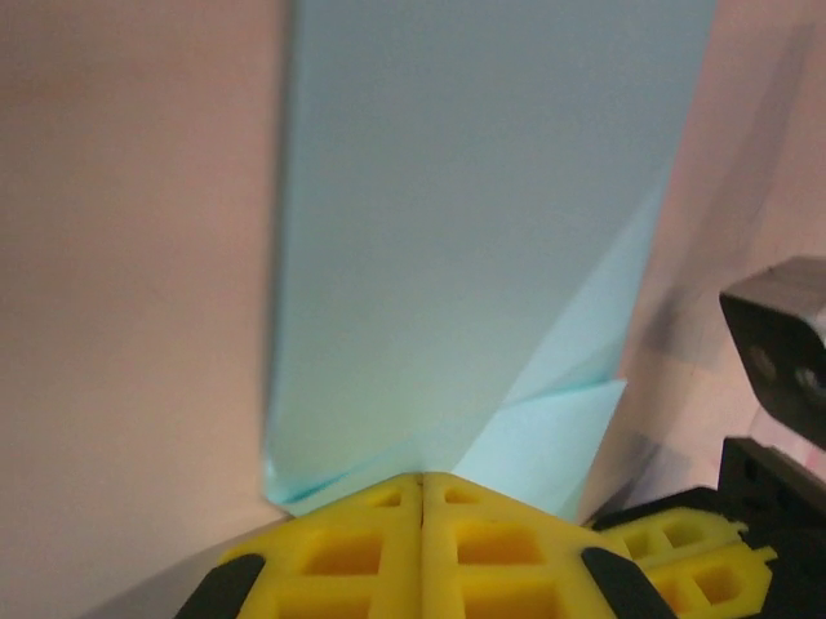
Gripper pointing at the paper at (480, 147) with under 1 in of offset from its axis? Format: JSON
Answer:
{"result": false}
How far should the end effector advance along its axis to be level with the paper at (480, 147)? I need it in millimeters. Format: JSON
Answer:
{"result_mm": 15}
